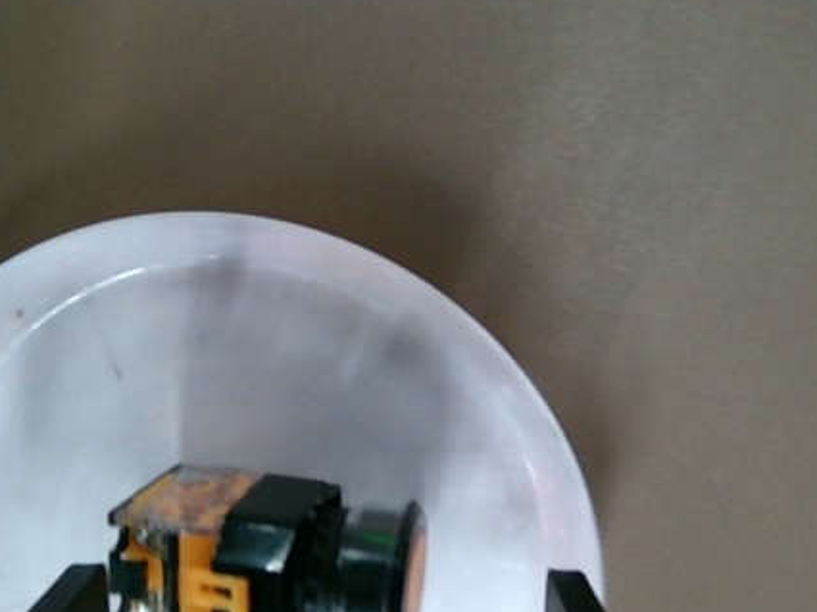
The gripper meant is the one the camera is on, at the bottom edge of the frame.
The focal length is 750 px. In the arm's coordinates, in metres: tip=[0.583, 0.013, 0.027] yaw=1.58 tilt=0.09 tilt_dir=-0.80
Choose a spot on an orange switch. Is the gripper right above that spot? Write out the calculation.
Orange switch: pixel (268, 561)
Spot straight below the gripper: (334, 587)
Gap right in the image ≈ -0.013 m
Gap up in the image ≈ 0.009 m
Image right, in the arm's axes = (cos(yaw), sin(yaw)) = (cos(1.58), sin(1.58)) = (-0.009, 1.000)
Image up, in the arm's axes = (-sin(yaw), cos(yaw)) = (-1.000, -0.009)
Move = gap right × image right + gap up × image up = -0.013 × (-0.009, 1.000) + 0.009 × (-1.000, -0.009) = (-0.009, -0.013) m
Target = tip + move = (0.583, 0.013) + (-0.009, -0.013) = (0.574, 0.000) m
Distance to move = √((-0.009)² + (-0.013)²) = 0.016 m
Lined up (within 0.02 m)? 0.016 < 0.02, so yes
